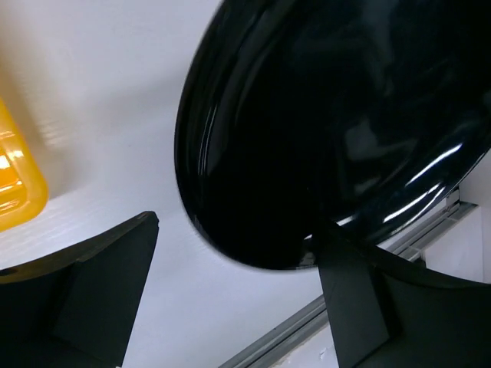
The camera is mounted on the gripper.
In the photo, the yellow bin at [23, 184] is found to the left of the gripper.
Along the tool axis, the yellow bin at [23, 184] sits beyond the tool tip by 0.032 metres.
